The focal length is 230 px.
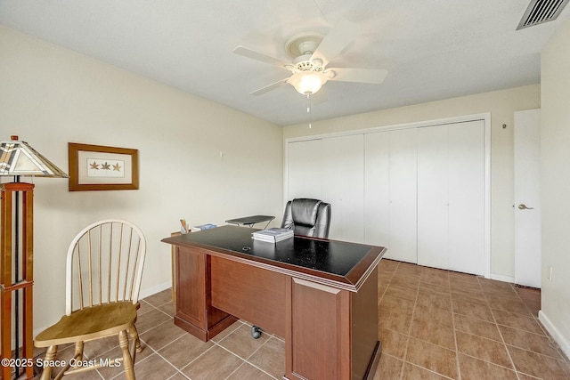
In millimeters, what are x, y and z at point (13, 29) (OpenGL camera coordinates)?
(-1998, 1181, -1702)

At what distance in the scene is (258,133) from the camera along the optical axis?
4055mm

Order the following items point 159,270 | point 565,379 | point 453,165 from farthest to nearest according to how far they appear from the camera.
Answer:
point 453,165 → point 159,270 → point 565,379

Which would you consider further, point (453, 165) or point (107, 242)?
point (453, 165)

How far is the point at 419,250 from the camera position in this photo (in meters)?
3.39

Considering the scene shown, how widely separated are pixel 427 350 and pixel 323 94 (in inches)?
87.8

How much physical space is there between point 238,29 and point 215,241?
5.23 ft

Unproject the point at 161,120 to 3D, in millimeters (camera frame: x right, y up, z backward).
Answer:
(-1393, 785, -2609)

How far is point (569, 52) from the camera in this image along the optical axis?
1609 millimetres

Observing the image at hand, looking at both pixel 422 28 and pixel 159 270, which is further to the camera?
pixel 159 270

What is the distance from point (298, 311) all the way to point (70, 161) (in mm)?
2201

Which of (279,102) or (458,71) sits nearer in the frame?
(458,71)

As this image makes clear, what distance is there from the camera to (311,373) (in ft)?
4.16

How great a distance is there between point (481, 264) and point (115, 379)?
3.92m

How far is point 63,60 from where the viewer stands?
6.32ft

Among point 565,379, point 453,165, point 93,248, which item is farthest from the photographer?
point 453,165

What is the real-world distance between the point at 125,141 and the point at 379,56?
2563 millimetres

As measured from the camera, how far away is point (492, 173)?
2895 millimetres

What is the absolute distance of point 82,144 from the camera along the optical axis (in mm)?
2016

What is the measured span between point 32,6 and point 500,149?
179 inches

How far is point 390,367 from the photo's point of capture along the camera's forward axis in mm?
1525

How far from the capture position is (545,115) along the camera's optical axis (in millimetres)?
1918

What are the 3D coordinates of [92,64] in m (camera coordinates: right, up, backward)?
(-1.74, 1.13, -2.09)
